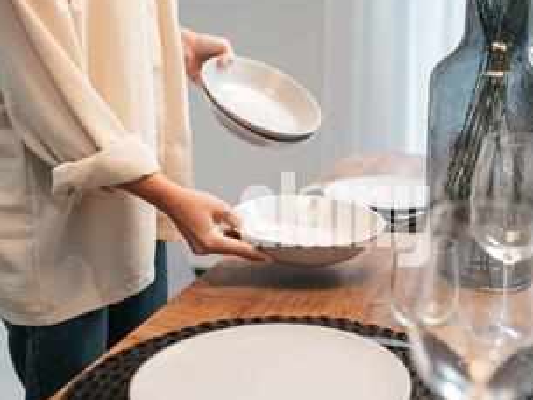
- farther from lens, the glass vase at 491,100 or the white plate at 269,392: the glass vase
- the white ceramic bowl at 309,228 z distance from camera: 1580 mm
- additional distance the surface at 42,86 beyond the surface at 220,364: 232 mm
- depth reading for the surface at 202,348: 1175 mm
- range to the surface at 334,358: 1162 mm
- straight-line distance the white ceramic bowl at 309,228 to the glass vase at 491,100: 314 mm
